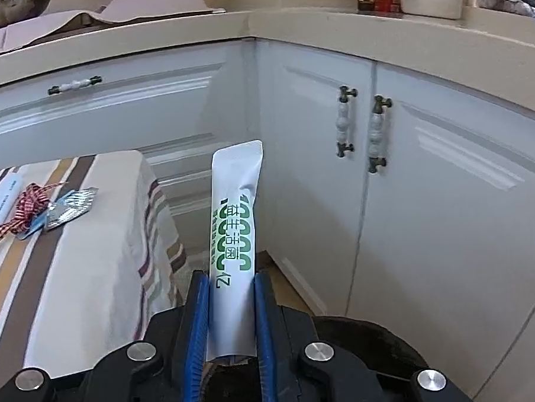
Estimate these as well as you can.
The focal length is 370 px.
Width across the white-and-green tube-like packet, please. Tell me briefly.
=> Around 1.6 centimetres, I'd say.
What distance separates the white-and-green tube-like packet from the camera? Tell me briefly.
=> 16.4 centimetres.
